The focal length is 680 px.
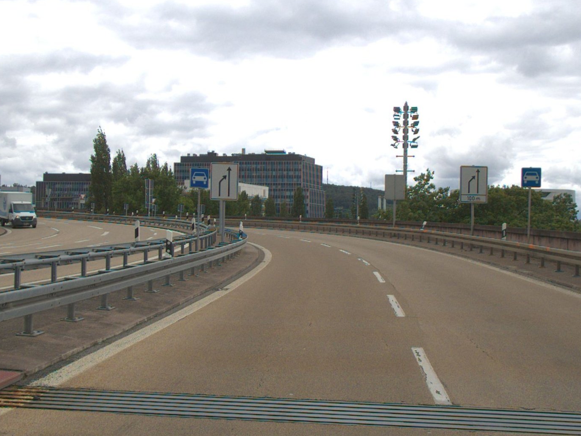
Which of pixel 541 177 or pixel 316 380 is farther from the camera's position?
pixel 541 177

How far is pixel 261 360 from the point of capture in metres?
8.02

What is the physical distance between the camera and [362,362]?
313 inches

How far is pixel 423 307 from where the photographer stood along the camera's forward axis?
514 inches

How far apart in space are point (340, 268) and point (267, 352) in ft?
47.1

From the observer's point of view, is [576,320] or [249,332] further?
[576,320]

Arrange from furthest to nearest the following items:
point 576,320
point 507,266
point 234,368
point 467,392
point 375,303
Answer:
point 507,266
point 375,303
point 576,320
point 234,368
point 467,392

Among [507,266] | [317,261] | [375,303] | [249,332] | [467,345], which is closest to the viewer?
[467,345]

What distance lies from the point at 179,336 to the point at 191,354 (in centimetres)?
132

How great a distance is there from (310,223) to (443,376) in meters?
53.0

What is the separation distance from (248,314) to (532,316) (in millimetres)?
4865

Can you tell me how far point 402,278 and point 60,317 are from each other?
35.9 ft

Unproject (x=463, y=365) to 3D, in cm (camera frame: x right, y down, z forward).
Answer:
(197, 160, 789)

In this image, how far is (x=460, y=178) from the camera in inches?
1224

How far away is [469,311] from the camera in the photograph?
1258 cm

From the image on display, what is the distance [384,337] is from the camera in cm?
966

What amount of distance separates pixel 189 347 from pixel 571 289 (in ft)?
35.8

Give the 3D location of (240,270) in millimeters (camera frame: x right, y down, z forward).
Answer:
(-1548, 1533, 20928)

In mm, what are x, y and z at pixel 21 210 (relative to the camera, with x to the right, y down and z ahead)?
(-24232, -633, 60683)

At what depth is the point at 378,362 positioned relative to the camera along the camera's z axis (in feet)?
26.4

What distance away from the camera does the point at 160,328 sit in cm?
1005

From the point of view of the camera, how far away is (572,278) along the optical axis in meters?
17.7

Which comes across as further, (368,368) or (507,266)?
(507,266)
